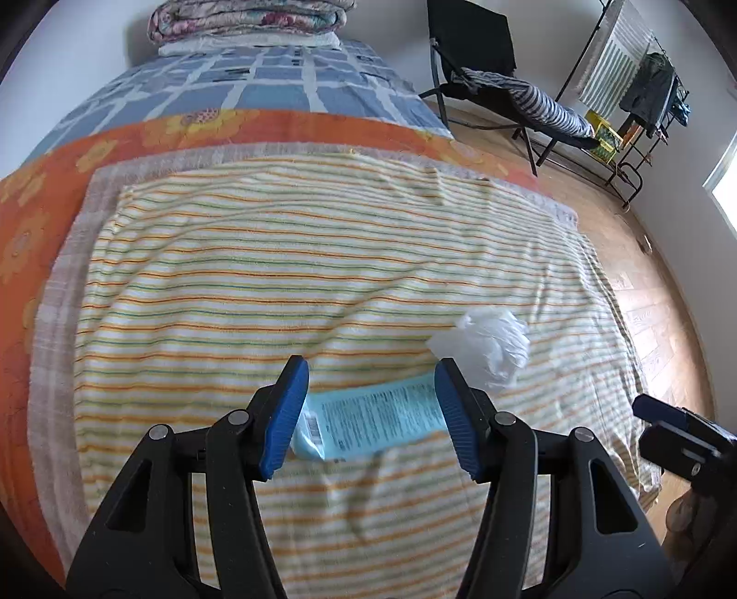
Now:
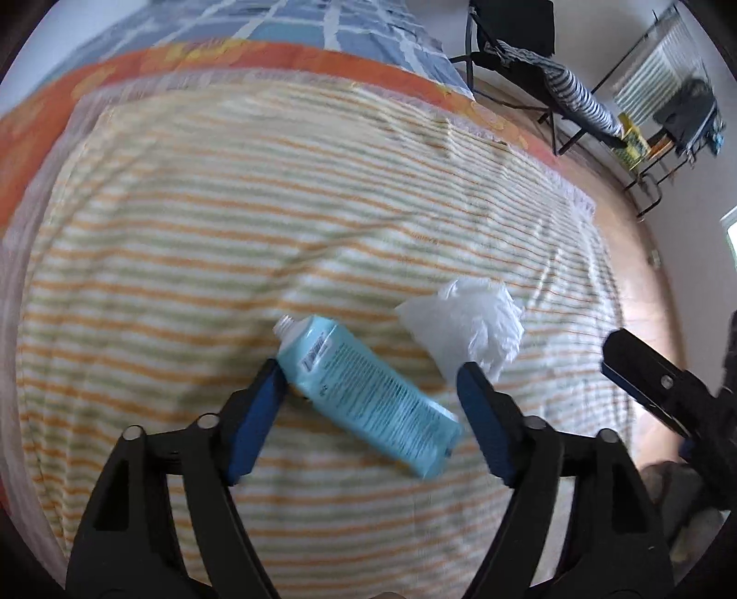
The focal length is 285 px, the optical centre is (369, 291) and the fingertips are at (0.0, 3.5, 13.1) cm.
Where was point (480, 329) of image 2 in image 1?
[494, 347]
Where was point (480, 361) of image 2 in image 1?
[499, 371]
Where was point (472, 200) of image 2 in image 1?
[469, 240]
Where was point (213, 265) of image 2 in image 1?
[271, 328]
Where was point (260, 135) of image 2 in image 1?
[283, 209]
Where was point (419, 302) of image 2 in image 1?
[443, 334]
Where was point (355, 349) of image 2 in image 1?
[398, 380]
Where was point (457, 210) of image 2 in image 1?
[458, 252]
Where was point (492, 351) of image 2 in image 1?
[506, 362]
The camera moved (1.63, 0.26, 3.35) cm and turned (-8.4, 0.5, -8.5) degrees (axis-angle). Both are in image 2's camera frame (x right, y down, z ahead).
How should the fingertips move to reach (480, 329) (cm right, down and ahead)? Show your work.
Match in image 1: (494, 347)
Lens distortion: small
Without the rotation = (494, 347) rotated by (8.4, -0.5, 8.5) degrees = (482, 322)
Disparity in y = 322 − 329 = -7 px, too small to triangulate
Depth ≈ 11.6 cm
Right of the camera ≈ 4.8 cm
Down from the camera ≈ 1.7 cm
Offset = (right, down, depth) − fingertips = (4.8, 1.7, 11.6) − (0.0, 3.5, 13.1) = (4.8, -1.8, -1.5) cm
If I closed now, would that point be between the fingertips? no
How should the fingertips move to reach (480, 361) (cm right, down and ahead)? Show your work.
Match in image 1: (499, 371)
Lens distortion: too large to triangulate
Depth ≈ 11.8 cm
Right of the camera ≈ 5.0 cm
Down from the camera ≈ 3.2 cm
Offset = (right, down, depth) − fingertips = (5.0, 3.2, 11.8) − (0.0, 3.5, 13.1) = (5.0, -0.3, -1.3) cm
If I closed now, would that point be between the fingertips? maybe
